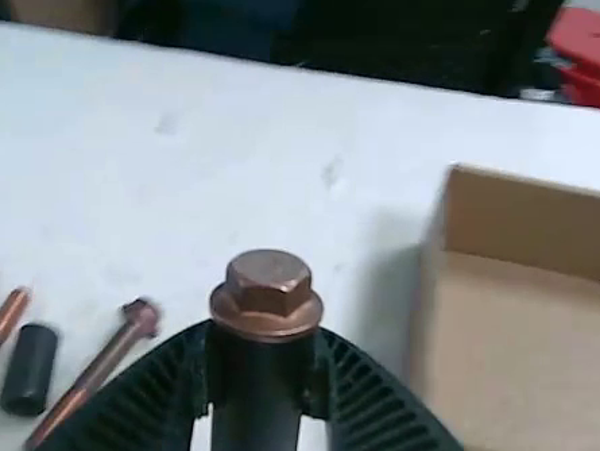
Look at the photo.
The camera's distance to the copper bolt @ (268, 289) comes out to eleven centimetres.
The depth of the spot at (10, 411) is twenty-four centimetres.
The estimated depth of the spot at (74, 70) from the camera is forty-nine centimetres.
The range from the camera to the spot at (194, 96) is forty-seven centimetres.
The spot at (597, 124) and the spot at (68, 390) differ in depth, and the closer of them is the spot at (68, 390).
